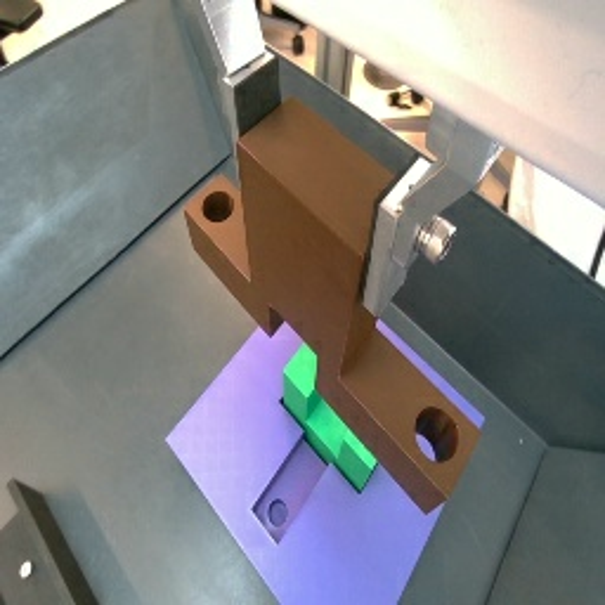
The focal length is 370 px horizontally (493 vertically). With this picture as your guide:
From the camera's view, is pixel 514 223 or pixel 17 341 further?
pixel 17 341

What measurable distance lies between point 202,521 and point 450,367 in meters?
0.32

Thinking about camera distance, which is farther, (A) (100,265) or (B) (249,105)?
(A) (100,265)

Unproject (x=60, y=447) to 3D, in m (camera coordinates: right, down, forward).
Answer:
(-0.264, 0.123, 0.410)

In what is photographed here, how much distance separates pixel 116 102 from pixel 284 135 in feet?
1.49

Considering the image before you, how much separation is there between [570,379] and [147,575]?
0.45 meters

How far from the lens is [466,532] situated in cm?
38.0

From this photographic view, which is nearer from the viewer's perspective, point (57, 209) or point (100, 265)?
point (57, 209)

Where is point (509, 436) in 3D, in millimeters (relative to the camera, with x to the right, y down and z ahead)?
(247, 116, 423)

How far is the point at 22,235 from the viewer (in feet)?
1.48

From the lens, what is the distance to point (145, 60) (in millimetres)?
510

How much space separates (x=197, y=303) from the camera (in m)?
0.49

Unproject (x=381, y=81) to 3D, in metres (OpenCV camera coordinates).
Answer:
(0.423, -0.816, 1.807)

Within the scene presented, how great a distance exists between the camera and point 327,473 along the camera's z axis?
1.150 feet

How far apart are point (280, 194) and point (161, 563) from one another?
349 millimetres

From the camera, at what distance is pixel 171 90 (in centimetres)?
53.4

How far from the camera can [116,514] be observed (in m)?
0.38

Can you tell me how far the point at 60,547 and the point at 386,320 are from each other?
40.1cm

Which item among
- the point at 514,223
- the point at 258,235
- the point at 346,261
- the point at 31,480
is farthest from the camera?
the point at 31,480

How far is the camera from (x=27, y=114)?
0.45m

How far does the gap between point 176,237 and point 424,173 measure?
0.48 m

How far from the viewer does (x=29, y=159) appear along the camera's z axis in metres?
0.45

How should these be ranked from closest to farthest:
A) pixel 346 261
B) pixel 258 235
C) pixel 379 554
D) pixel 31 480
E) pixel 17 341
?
pixel 346 261 < pixel 258 235 < pixel 379 554 < pixel 31 480 < pixel 17 341
